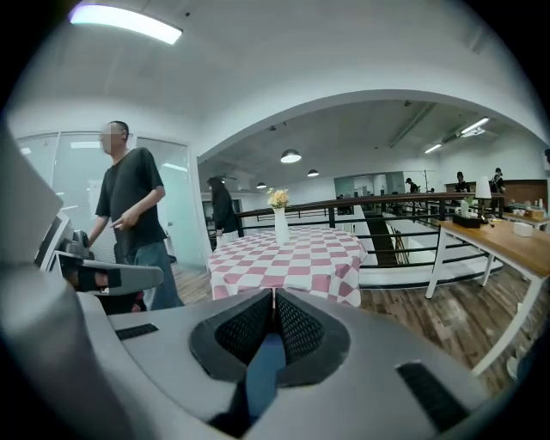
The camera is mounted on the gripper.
Given the surface at (168, 166) and the surface at (176, 252), the farther one from the lens is the surface at (176, 252).
Between the surface at (186, 122) and the surface at (284, 110), the greater distance from the camera belongs to the surface at (186, 122).
The surface at (204, 272) lies at roughly 213 cm from the camera.
The surface at (265, 284) and the surface at (168, 166) sit about 244 cm from each other.
The surface at (204, 270) has a depth from the camera of 212 cm.
distance from the surface at (204, 270) to the surface at (186, 122) is roughly 275 cm
The range from the camera to the surface at (265, 284) is 42 cm.
